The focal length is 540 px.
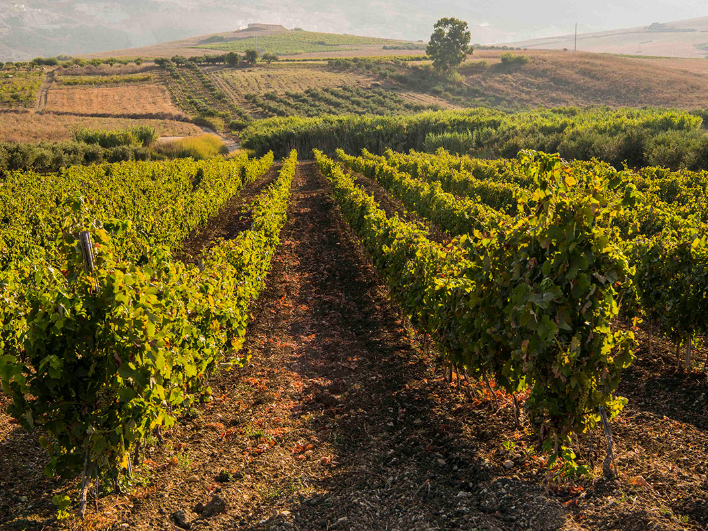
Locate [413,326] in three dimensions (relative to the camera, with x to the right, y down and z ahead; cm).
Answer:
(94, 97, 854)

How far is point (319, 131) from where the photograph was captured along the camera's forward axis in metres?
57.7

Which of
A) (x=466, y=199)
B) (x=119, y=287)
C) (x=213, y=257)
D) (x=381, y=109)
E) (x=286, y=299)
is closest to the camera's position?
(x=119, y=287)

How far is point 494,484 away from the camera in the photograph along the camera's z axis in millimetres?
4872

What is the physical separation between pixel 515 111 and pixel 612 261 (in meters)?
78.0

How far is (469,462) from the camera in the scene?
208 inches

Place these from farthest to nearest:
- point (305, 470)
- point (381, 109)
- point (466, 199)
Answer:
point (381, 109) → point (466, 199) → point (305, 470)

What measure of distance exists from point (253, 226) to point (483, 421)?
851 cm

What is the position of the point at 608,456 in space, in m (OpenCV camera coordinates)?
(2.28, 1.71, 4.85)

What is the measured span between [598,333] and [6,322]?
7.07 meters

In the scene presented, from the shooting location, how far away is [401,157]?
37565 millimetres

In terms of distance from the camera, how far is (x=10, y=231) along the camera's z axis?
11.6m

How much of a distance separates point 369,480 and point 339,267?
905 cm

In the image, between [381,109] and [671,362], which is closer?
[671,362]

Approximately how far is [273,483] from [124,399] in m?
1.69

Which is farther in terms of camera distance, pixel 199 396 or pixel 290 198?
pixel 290 198

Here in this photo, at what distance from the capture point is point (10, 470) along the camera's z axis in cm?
508

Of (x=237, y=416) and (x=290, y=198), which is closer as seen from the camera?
(x=237, y=416)

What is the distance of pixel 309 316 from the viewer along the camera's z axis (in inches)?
408

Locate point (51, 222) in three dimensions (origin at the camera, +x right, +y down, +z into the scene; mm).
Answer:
(-7659, -1083, 13673)

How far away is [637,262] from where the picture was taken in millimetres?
8058

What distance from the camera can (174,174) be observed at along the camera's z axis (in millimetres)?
25790

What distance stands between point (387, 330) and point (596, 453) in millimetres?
4508
